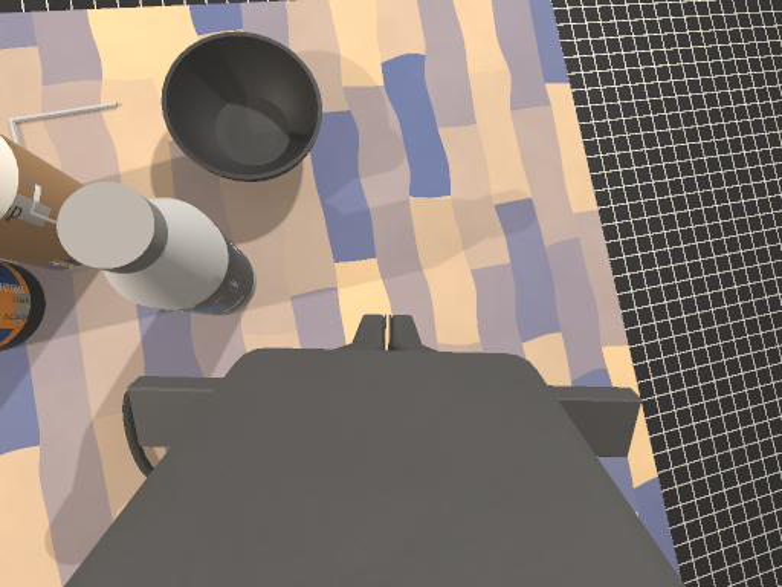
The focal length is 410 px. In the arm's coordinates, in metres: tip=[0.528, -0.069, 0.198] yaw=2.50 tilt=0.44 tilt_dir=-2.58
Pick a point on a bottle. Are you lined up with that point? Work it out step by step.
Bottle: at (142, 237)
Where the gripper would land: (350, 331)
Gap right in the image ≈ -0.085 m
Gap up in the image ≈ 0.032 m
Image right, in the arm's axes = (cos(yaw), sin(yaw)) = (cos(2.50), sin(2.50)) = (-0.801, 0.598)
Image up, in the arm's axes = (-sin(yaw), cos(yaw)) = (-0.598, -0.801)
Move = gap right * image right + gap up * image up = -0.085 * (-0.801, 0.598) + 0.032 * (-0.598, -0.801) = (0.049, -0.076) m
Goal = tip + move = (0.528, -0.069) + (0.049, -0.076) = (0.577, -0.145) m
Length of the move = sqrt(0.049^2 + (-0.076)^2) = 0.090 m
Lined up (within 0.02 m)? 0.090 >= 0.02, so no
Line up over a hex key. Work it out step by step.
Hex key: at (54, 113)
Where the gripper would land: (350, 331)
Gap right in the image ≈ -0.213 m
Gap up in the image ≈ 0.148 m
Image right, in the arm's axes = (cos(yaw), sin(yaw)) = (cos(2.50), sin(2.50)) = (-0.801, 0.598)
Image up, in the arm's axes = (-sin(yaw), cos(yaw)) = (-0.598, -0.801)
Move = gap right * image right + gap up * image up = -0.213 * (-0.801, 0.598) + 0.148 * (-0.598, -0.801) = (0.082, -0.246) m
Goal = tip + move = (0.528, -0.069) + (0.082, -0.246) = (0.610, -0.315) m
Length of the move = sqrt(0.082^2 + (-0.246)^2) = 0.259 m
Lined up already (within 0.02 m)? 0.259 >= 0.02, so no
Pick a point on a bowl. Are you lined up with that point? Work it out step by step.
Bowl: at (242, 106)
Where the gripper would land: (350, 331)
Gap right in the image ≈ -0.087 m
Gap up in the image ≈ 0.168 m
Image right, in the arm's axes = (cos(yaw), sin(yaw)) = (cos(2.50), sin(2.50)) = (-0.801, 0.598)
Image up, in the arm's axes = (-sin(yaw), cos(yaw)) = (-0.598, -0.801)
Move = gap right * image right + gap up * image up = -0.087 * (-0.801, 0.598) + 0.168 * (-0.598, -0.801) = (-0.031, -0.187) m
Goal = tip + move = (0.528, -0.069) + (-0.031, -0.187) = (0.497, -0.256) m
Length of the move = sqrt((-0.031)^2 + (-0.187)^2) = 0.190 m
Lined up (within 0.02 m)? 0.190 >= 0.02, so no
